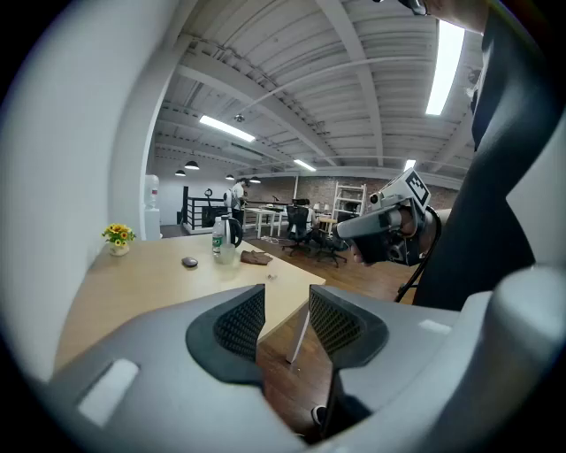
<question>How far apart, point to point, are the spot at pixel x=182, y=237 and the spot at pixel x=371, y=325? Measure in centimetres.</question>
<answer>119.5</answer>
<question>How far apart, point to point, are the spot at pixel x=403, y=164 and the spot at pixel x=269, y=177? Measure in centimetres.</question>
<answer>520.1</answer>
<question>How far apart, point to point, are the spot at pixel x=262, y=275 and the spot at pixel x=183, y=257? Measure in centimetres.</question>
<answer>46.0</answer>
